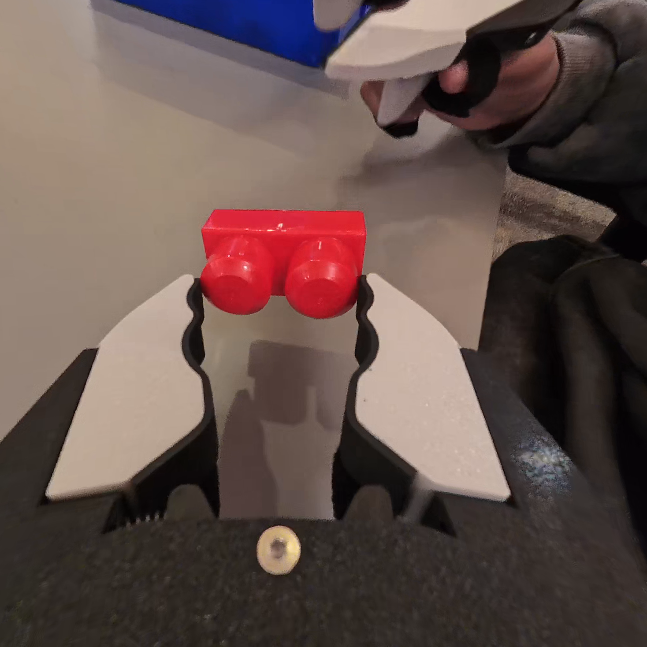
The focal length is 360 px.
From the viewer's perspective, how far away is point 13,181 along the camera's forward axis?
219mm

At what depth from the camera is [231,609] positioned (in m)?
0.04

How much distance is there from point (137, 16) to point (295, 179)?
0.873 feet

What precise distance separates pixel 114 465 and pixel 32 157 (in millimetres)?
285

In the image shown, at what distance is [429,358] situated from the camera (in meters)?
0.09

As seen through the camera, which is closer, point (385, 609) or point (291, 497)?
point (385, 609)

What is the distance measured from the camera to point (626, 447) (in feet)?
0.79

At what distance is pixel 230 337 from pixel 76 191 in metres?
0.16

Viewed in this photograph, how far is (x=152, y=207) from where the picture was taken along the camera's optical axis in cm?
22.9

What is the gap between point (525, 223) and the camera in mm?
1291

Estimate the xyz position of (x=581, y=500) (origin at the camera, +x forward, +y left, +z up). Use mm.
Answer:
(66, -42, -29)

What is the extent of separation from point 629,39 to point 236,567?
0.35 meters

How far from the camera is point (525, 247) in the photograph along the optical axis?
0.38 meters

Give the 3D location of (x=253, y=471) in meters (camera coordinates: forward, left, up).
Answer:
(0.176, 0.036, -0.072)

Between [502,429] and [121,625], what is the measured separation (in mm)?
69

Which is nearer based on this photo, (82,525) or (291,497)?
(82,525)

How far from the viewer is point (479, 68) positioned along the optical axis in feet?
0.54

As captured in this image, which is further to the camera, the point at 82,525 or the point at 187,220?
the point at 187,220

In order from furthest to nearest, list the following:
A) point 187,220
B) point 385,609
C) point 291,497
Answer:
1. point 187,220
2. point 291,497
3. point 385,609

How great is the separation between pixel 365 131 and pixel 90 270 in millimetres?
238

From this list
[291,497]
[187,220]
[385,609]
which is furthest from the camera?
[187,220]

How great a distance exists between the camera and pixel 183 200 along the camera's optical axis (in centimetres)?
23.6

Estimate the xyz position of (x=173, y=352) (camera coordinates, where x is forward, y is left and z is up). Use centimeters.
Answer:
(8.5, 3.8, -0.7)
